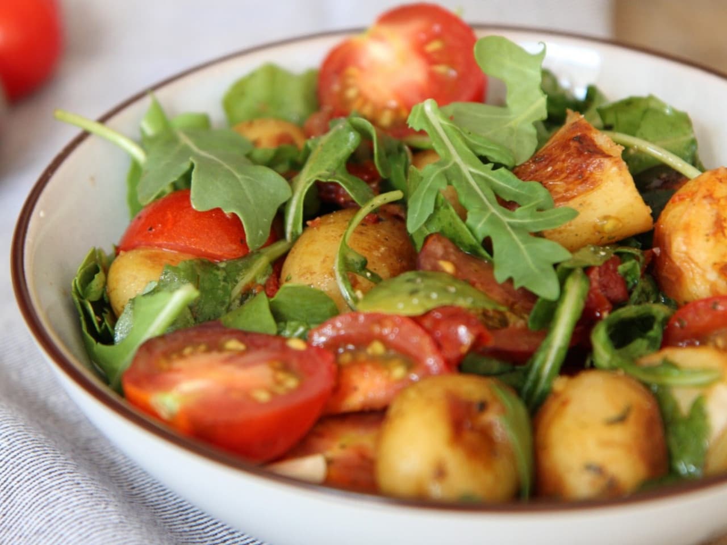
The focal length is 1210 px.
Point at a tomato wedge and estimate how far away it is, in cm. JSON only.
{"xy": [232, 386], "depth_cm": 24.9}
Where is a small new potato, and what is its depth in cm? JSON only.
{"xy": [448, 443], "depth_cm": 23.2}
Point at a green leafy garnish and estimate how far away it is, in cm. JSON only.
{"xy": [488, 209], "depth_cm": 28.7}
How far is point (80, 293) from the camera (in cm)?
30.6
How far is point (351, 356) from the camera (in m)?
0.26
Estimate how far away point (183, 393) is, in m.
0.25
